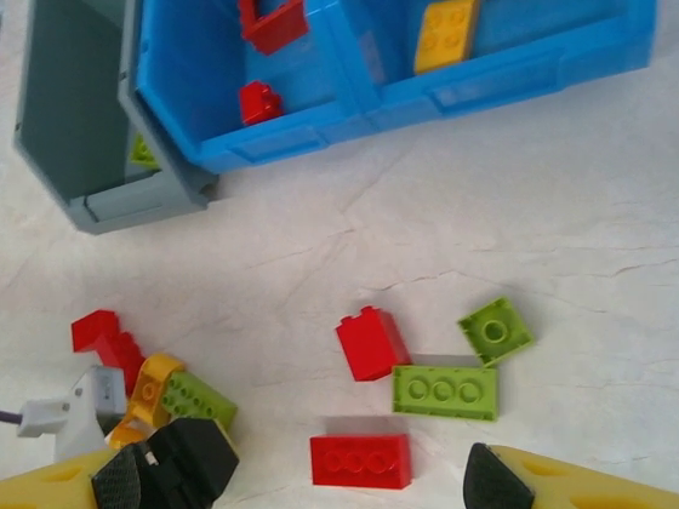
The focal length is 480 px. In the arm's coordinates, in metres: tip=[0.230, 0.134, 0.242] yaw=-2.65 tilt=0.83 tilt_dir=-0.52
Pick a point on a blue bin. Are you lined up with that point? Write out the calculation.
Blue bin: at (344, 81)
Where the gripper would land if it went straight down: (485, 420)
Error right in the image ≈ -0.053 m
Error up in the image ≈ 0.204 m
Image right, in the arm's axes = (cos(yaw), sin(yaw)) = (cos(-2.65), sin(-2.65)) = (-0.882, -0.472)
Image up, in the arm's axes = (-sin(yaw), cos(yaw)) = (0.472, -0.882)
Move = error right * image right + error up * image up = -0.053 * (-0.882, -0.472) + 0.204 * (0.472, -0.882) = (0.143, -0.155) m
New position = tip + move = (0.230, 0.134) + (0.143, -0.155) = (0.373, -0.021) m
Length of the move = sqrt(0.143^2 + (-0.155)^2) = 0.211 m
Lined up (within 0.02 m)? 0.211 >= 0.02, so no
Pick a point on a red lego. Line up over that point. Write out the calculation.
Red lego: at (375, 461)
Where the gripper would land if it went straight down: (485, 420)
Error right in the image ≈ -0.068 m
Error up in the image ≈ -0.026 m
Image right, in the arm's axes = (cos(yaw), sin(yaw)) = (cos(-2.65), sin(-2.65)) = (-0.882, -0.472)
Image up, in the arm's axes = (-sin(yaw), cos(yaw)) = (0.472, -0.882)
Move = error right * image right + error up * image up = -0.068 * (-0.882, -0.472) + (-0.026) * (0.472, -0.882) = (0.048, 0.055) m
New position = tip + move = (0.230, 0.134) + (0.048, 0.055) = (0.278, 0.189) m
Length of the move = sqrt(0.048^2 + 0.055^2) = 0.073 m
Lined up to begin with (within 0.02 m)? 0.073 >= 0.02, so no
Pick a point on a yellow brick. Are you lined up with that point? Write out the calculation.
Yellow brick: at (445, 43)
Where the gripper would land if it went straight down: (485, 420)
Error right in the image ≈ 0.000 m
Error up in the image ≈ 0.245 m
Image right, in the arm's axes = (cos(yaw), sin(yaw)) = (cos(-2.65), sin(-2.65)) = (-0.882, -0.472)
Image up, in the arm's axes = (-sin(yaw), cos(yaw)) = (0.472, -0.882)
Move = error right * image right + error up * image up = 0.000 * (-0.882, -0.472) + 0.245 * (0.472, -0.882) = (0.116, -0.216) m
New position = tip + move = (0.230, 0.134) + (0.116, -0.216) = (0.346, -0.082) m
Length of the move = sqrt(0.116^2 + (-0.216)^2) = 0.245 m
Lined up (within 0.02 m)? 0.245 >= 0.02, so no
